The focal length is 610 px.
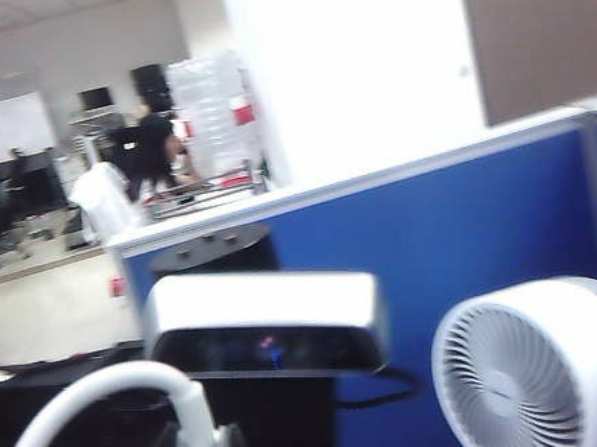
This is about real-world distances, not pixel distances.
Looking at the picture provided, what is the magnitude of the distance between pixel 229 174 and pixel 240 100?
0.237m

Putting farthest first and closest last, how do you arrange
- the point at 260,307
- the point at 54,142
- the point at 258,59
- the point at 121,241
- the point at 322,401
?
the point at 54,142, the point at 258,59, the point at 121,241, the point at 322,401, the point at 260,307

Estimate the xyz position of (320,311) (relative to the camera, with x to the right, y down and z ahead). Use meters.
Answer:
(0.006, 0.026, 0.180)

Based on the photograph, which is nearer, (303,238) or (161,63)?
(303,238)

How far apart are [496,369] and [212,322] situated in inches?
21.62

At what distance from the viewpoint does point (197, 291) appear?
18.3cm

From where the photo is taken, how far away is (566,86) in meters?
1.779

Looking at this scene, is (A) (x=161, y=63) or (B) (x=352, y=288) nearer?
(B) (x=352, y=288)

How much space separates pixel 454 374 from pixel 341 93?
1.134 meters

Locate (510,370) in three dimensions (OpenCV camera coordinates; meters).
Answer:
(0.213, 0.149, 0.647)

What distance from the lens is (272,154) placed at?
1.798 meters

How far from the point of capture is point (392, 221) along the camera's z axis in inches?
29.46

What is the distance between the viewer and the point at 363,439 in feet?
2.604

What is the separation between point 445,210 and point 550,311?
18.8 cm

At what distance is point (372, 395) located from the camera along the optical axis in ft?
2.551

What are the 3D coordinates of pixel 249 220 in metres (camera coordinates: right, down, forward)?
(-0.057, -0.004, 0.714)

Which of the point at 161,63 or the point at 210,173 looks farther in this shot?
the point at 161,63

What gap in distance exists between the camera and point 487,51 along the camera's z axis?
1819mm

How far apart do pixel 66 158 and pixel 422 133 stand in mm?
3877

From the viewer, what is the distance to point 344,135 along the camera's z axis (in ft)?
5.668

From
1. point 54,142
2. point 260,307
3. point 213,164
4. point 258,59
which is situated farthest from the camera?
point 54,142

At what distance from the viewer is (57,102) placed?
488.5 centimetres

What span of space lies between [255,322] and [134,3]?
522.9 centimetres
